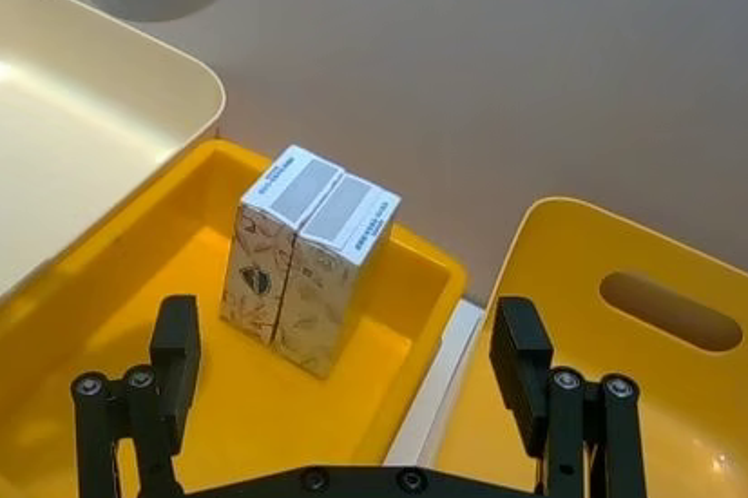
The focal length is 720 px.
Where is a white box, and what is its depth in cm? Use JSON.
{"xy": [274, 209], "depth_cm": 36.3}
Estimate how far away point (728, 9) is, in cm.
32.7
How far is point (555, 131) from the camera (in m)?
0.40
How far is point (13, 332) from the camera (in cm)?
32.2
